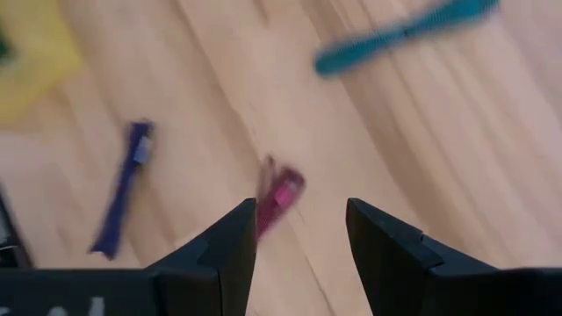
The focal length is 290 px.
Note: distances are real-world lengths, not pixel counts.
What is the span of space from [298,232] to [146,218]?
179mm

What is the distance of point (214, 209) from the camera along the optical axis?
12.36 inches

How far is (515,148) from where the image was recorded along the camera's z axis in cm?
25.3

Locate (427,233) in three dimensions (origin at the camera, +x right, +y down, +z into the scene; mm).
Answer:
(142, 69, 269)

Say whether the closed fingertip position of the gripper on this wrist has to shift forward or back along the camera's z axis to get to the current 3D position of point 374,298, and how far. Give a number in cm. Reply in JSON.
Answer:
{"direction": "back", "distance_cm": 2.5}

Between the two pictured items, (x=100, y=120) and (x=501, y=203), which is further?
(x=100, y=120)

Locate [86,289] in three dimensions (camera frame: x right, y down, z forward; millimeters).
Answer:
(-24, 16, 35)

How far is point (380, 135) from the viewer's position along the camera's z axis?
0.910ft

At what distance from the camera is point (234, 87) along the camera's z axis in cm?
30.7

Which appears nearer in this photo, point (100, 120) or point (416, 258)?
point (416, 258)

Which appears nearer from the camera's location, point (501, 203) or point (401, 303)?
point (401, 303)

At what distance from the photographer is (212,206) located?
314 mm

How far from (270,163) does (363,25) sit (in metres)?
0.166

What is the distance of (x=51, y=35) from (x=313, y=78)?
12.02 inches

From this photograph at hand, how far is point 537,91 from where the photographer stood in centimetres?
24.9

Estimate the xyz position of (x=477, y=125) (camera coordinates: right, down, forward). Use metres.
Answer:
(0.183, -0.032, 0.259)

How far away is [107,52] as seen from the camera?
0.341m

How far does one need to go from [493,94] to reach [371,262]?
25.7 centimetres

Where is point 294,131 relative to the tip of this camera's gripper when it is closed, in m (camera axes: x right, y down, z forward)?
(0.006, -0.049, 0.185)

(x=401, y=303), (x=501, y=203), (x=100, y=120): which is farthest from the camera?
(x=100, y=120)

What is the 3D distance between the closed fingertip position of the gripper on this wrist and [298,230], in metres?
0.194

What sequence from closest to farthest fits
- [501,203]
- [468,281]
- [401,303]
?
[468,281], [401,303], [501,203]

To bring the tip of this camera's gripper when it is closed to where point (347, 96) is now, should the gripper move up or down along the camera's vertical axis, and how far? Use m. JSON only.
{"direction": "up", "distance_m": 0.082}

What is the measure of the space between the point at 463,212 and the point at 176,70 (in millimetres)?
329

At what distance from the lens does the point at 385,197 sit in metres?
0.277

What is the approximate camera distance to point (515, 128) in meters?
0.253

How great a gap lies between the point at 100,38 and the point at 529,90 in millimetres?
457
